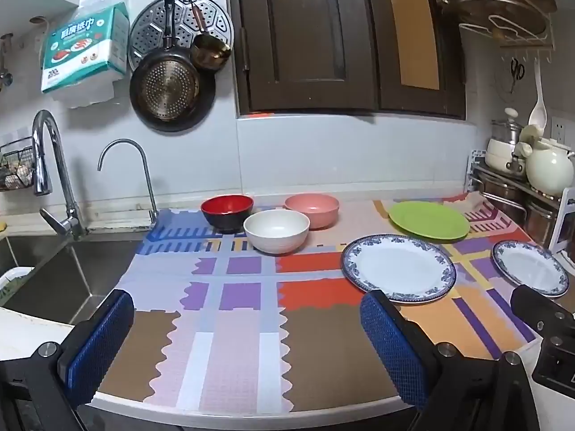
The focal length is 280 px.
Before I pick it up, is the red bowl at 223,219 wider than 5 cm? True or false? true
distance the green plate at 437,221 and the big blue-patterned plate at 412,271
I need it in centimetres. ~25.2 cm
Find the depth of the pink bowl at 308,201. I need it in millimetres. ~666 mm
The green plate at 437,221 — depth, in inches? ~22.3 in
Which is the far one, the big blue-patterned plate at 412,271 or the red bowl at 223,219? the red bowl
